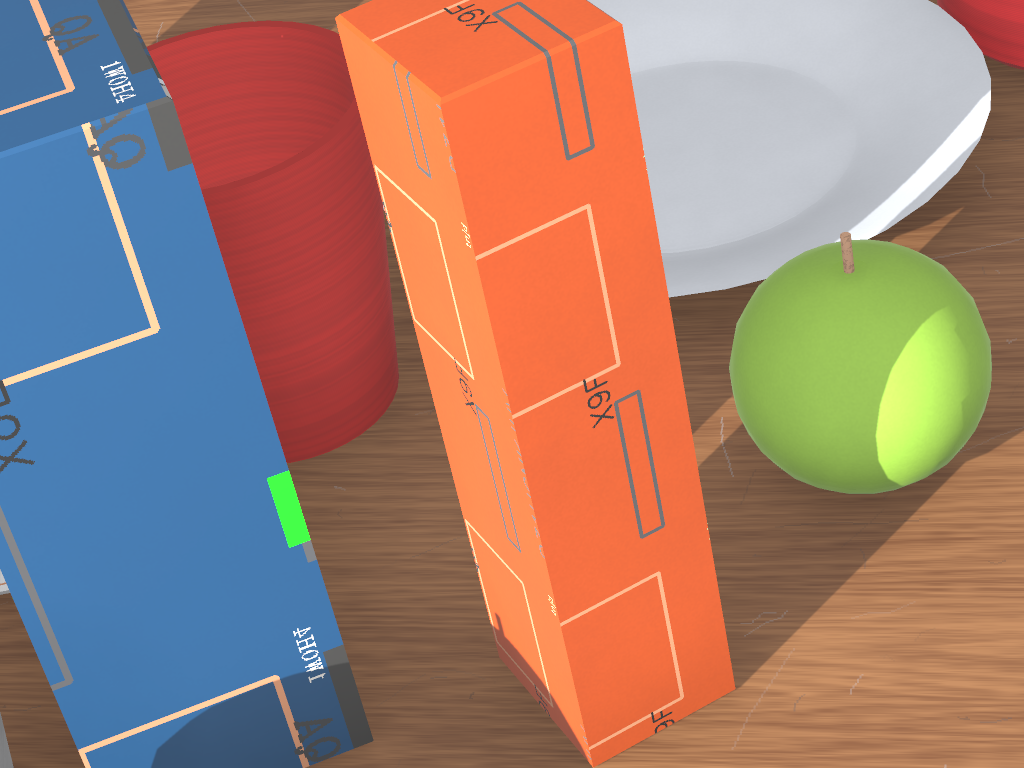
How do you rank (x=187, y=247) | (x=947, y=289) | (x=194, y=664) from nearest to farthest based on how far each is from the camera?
(x=187, y=247) < (x=194, y=664) < (x=947, y=289)

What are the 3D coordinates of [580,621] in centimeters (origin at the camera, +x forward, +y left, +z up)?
(48.0, -1.4, -5.0)

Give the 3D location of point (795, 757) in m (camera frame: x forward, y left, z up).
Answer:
(0.497, -0.062, -0.081)

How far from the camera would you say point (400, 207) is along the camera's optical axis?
44.9 centimetres

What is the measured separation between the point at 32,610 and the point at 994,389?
251 mm

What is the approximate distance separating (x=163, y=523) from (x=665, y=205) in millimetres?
242

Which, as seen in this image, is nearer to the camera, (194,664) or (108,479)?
(108,479)

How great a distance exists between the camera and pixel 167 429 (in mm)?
457

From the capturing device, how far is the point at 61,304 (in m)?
0.434

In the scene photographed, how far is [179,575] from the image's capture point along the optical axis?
0.478 metres

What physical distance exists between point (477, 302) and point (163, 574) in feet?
0.319

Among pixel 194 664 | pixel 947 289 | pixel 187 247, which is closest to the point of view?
pixel 187 247

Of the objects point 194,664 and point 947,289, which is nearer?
point 194,664

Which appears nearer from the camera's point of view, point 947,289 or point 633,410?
point 633,410

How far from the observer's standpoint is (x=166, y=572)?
1.563 feet

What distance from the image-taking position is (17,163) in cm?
41.5

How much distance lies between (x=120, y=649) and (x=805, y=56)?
328 millimetres

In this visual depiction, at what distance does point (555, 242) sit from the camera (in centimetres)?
42.8

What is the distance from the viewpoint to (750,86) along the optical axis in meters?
0.709

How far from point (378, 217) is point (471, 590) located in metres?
0.101

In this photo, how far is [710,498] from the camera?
1.864 feet

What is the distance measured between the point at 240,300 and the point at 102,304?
0.131 m

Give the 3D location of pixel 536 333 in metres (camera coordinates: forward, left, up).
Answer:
(0.436, -0.005, 0.010)
